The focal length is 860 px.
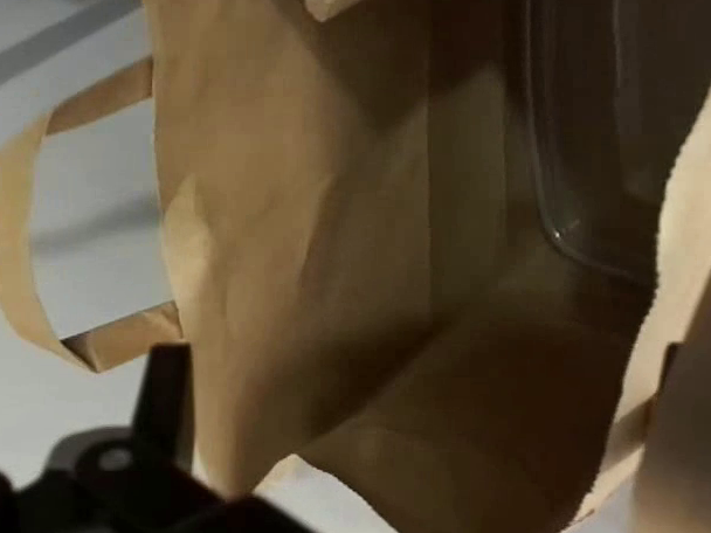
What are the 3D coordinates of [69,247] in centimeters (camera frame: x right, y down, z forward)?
(-23.7, -1.6, 69.3)

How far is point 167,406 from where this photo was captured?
0.425 feet

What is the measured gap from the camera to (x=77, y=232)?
0.71 meters

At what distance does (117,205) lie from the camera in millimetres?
760

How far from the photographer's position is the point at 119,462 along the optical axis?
111mm

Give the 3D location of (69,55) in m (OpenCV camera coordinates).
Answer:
(-0.300, -0.221, 0.880)

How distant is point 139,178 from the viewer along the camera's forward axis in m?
0.80

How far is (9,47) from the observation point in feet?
2.74

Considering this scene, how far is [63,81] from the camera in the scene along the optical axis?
0.84 m

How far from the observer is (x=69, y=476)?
11.1 centimetres

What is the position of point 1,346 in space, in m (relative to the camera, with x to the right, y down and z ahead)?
(-0.254, 0.057, 0.593)

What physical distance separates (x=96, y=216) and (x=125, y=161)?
9.2 centimetres

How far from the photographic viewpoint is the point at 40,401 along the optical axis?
1.899 ft
